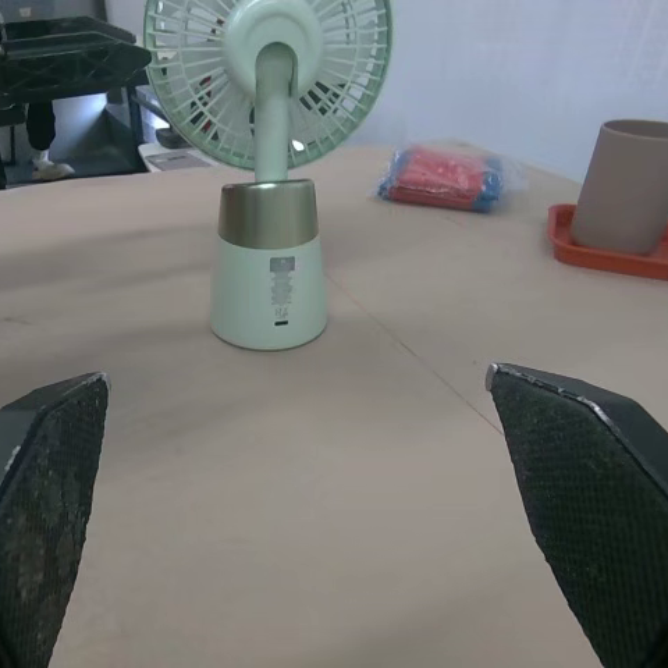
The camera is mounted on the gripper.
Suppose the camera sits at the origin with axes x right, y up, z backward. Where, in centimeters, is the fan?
1.0, 9.0, -30.6

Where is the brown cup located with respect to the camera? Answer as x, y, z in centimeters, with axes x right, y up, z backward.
29.2, 12.2, -41.1

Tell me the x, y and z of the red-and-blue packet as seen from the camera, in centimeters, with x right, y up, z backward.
19.1, 16.8, -56.1

